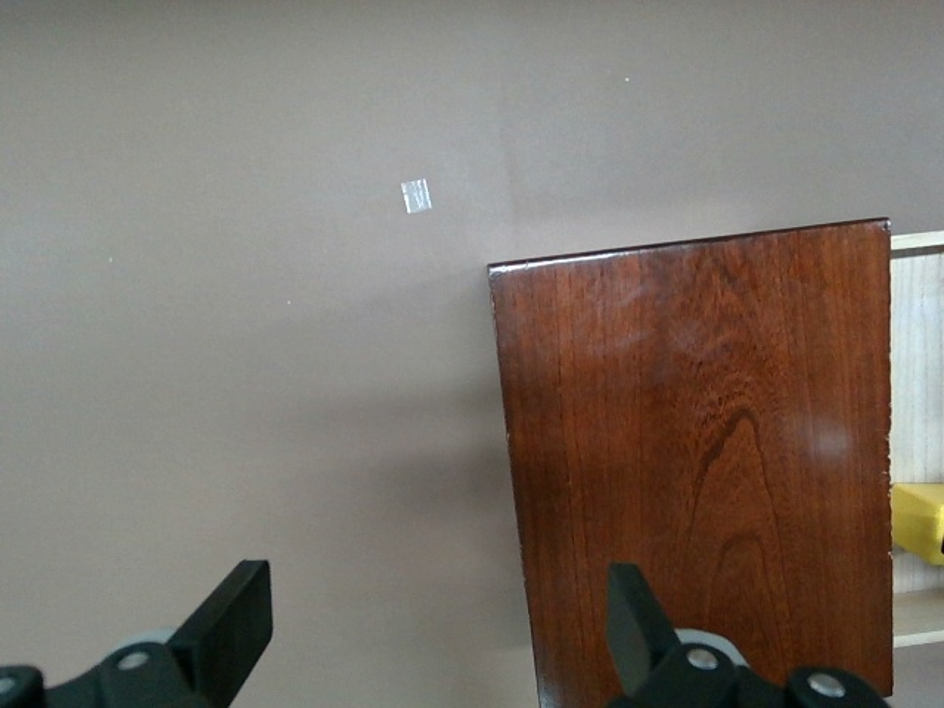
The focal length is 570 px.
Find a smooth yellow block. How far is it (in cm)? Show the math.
Position in the image: (916, 502)
Endpoints: (917, 484), (917, 555)
Span in pixels = 555 - 484 = 71 px
Real span ≈ 5.7 cm
Depth = focal length · real span / span in pixels = 570 · 5.7 / 71 = 45.8 cm
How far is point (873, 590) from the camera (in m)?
0.398
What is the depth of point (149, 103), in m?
0.546
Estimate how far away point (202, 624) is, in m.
0.119
